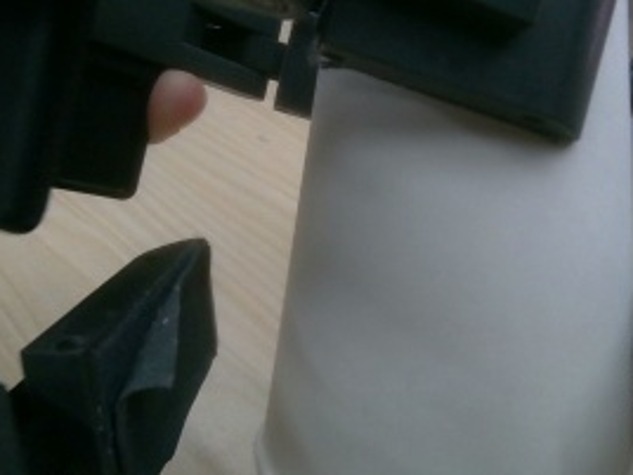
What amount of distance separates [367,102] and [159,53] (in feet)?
0.136

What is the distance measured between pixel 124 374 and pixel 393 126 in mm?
53

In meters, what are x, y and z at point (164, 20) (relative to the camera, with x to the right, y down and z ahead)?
(-0.025, -0.037, 0.090)

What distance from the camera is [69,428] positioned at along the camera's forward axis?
0.246ft

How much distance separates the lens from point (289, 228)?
272 mm

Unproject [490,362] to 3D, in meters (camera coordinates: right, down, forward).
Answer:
(0.025, 0.018, 0.072)

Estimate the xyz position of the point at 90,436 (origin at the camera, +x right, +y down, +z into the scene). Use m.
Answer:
(-0.030, 0.027, 0.075)

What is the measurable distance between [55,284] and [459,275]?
0.202 metres

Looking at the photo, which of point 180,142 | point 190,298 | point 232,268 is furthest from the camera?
point 180,142

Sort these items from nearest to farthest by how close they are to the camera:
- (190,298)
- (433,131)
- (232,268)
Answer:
(433,131) → (190,298) → (232,268)

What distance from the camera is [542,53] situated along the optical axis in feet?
0.163

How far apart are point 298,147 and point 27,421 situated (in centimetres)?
27.7

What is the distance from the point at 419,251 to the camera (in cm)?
7.1

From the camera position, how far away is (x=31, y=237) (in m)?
0.248

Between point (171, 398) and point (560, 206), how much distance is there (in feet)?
0.233

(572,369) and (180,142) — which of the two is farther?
(180,142)

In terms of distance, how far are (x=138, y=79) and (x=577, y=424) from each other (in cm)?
9.3

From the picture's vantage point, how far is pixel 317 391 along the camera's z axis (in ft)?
0.273

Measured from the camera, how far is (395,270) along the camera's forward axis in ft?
0.238

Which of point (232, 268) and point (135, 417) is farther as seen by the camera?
point (232, 268)

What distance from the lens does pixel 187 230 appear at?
0.861 ft

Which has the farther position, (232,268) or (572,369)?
(232,268)

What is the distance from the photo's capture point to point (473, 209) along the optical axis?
2.65 inches
